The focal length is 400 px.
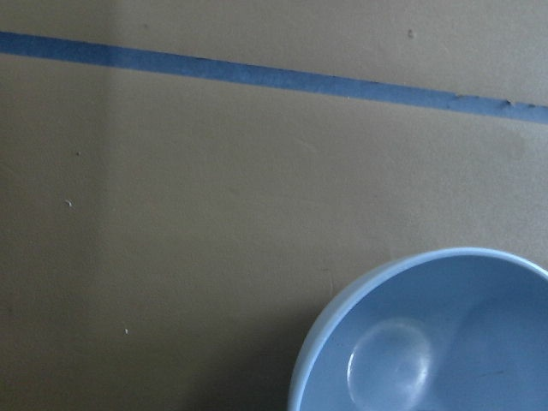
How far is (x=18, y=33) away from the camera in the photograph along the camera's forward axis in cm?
17.7

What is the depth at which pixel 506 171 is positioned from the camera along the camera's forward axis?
215 mm

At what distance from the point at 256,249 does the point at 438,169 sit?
10.4 cm

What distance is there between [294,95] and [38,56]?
0.119 meters

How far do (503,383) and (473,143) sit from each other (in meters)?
0.119

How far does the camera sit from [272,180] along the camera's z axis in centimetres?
19.4

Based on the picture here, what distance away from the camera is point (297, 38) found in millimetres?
198

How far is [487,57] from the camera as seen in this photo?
8.44 inches

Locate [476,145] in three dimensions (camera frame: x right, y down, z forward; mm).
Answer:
(108, -33, 212)

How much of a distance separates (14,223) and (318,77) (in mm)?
157

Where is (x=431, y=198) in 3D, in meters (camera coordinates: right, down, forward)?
(0.082, -0.005, 0.208)

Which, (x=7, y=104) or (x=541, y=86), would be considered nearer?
(x=7, y=104)

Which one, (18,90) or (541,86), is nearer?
(18,90)

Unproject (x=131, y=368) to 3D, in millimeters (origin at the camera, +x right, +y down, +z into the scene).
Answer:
(-66, 74, 183)

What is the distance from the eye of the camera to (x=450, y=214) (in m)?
0.209

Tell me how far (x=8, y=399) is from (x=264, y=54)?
0.196m

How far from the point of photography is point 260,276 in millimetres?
193

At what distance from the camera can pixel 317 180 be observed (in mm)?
198

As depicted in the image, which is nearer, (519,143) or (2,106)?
(2,106)

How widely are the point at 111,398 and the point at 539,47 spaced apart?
28.5 centimetres

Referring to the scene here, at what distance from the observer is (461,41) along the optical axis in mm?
212
